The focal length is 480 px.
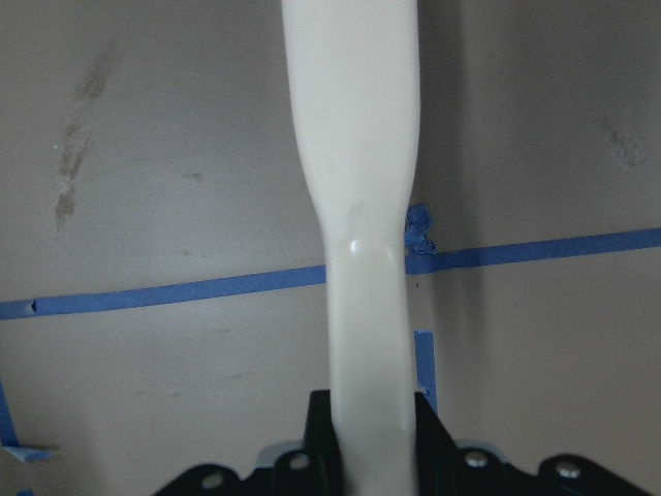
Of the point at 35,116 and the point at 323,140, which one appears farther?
the point at 35,116

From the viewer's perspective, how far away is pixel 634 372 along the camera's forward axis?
0.865 feet

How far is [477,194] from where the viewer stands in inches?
9.52

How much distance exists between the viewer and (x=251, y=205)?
0.243m

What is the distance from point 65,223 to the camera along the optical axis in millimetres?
245

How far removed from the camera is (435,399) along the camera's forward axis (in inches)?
10.48

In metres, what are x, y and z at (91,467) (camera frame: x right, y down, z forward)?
(-0.140, 0.127, 0.277)

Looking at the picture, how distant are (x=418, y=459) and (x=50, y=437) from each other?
0.237 metres

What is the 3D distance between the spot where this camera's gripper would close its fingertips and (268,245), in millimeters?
115

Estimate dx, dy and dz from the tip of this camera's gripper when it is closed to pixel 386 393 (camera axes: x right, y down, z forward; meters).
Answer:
(0.003, -0.018, -0.030)

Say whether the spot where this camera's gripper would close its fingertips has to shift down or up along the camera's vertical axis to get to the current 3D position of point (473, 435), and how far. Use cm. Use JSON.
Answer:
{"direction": "down", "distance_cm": 4.8}

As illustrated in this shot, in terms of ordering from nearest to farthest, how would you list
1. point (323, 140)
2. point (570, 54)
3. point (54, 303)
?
point (323, 140) < point (570, 54) < point (54, 303)

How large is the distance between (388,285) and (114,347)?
0.190 meters

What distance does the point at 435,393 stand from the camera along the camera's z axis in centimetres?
26.5

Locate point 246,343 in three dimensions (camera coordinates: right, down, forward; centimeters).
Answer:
(-4.7, 5.2, 26.0)

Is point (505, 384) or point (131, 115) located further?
point (505, 384)

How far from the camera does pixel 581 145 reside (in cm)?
23.7

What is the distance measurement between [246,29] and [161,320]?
0.153 metres

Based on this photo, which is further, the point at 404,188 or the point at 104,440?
the point at 104,440

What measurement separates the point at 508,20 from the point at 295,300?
0.561ft

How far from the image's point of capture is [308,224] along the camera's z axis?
24.5 cm

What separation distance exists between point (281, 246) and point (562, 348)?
16.1 cm

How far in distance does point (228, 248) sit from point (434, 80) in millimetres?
131

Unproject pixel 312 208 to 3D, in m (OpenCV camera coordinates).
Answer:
(-0.010, -0.020, 0.243)

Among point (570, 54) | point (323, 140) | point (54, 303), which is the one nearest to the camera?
point (323, 140)

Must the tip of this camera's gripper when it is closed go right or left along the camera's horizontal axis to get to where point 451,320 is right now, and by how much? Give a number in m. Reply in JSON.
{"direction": "right", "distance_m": 0.052}

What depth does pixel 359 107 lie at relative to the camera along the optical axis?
13.2 cm
